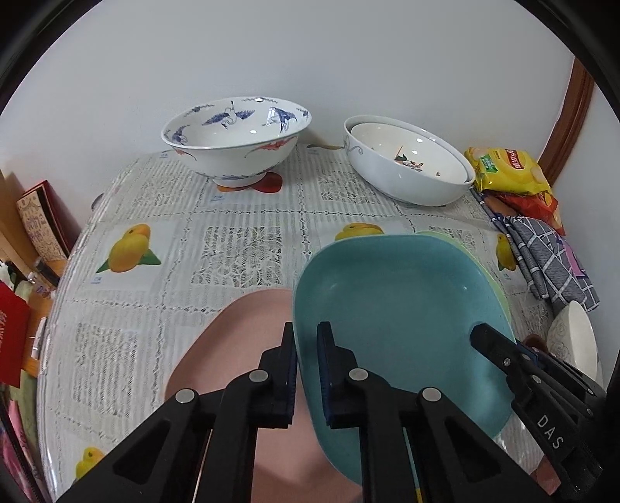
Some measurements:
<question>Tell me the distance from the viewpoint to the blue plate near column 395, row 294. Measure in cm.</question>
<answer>14.9</answer>
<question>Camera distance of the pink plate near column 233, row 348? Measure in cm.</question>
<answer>15.6</answer>
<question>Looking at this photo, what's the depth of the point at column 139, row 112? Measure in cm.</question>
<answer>25.7</answer>
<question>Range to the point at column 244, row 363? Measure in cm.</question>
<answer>15.3</answer>
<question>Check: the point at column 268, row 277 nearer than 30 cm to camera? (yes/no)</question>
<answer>Yes.</answer>
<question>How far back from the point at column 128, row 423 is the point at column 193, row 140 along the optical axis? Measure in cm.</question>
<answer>14.6</answer>
